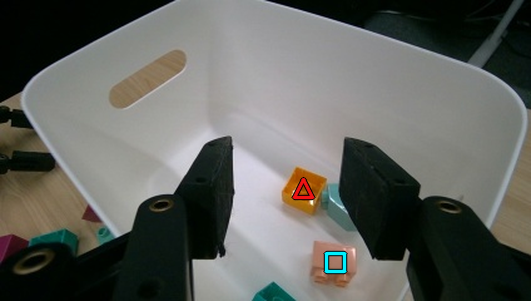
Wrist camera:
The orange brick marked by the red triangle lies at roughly twenty-five centimetres from the camera.
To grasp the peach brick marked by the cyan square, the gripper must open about three centimetres.
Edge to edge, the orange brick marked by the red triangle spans three centimetres.
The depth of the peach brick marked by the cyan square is twenty centimetres.
